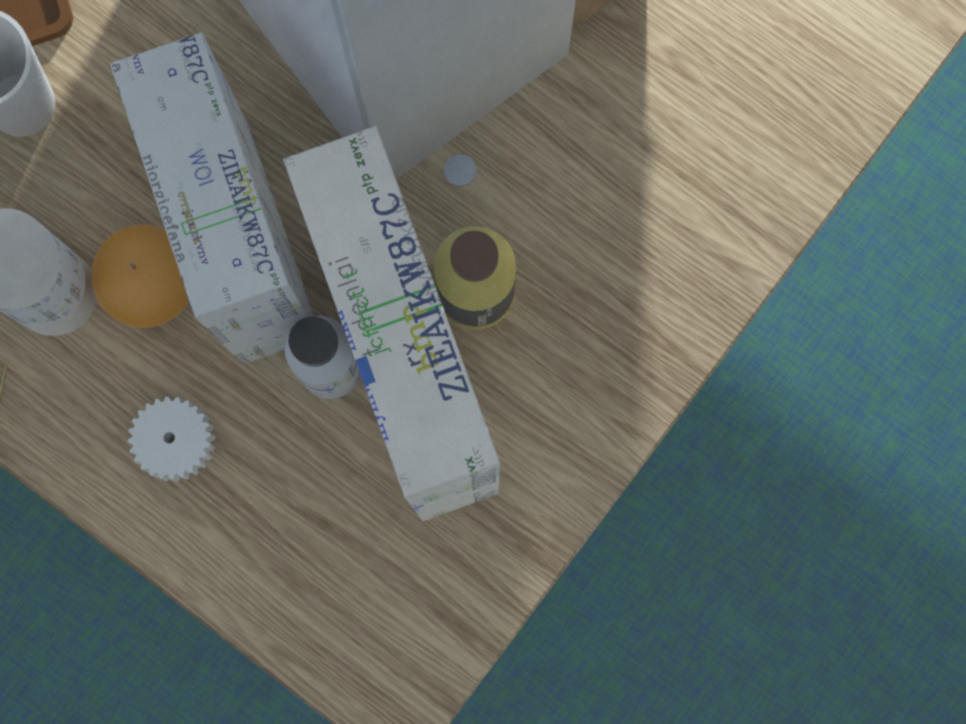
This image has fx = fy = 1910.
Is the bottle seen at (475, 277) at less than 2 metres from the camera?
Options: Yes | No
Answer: Yes
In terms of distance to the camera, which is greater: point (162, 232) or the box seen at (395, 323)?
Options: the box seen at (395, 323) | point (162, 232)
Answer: point (162, 232)
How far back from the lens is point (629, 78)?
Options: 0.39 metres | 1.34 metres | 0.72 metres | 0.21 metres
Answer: 1.34 metres
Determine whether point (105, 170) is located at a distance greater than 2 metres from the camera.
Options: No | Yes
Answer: No
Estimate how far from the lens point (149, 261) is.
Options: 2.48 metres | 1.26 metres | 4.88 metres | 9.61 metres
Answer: 1.26 metres
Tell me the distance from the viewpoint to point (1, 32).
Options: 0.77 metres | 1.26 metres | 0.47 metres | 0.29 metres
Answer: 1.26 metres
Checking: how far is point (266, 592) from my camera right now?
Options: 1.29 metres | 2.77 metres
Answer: 1.29 metres
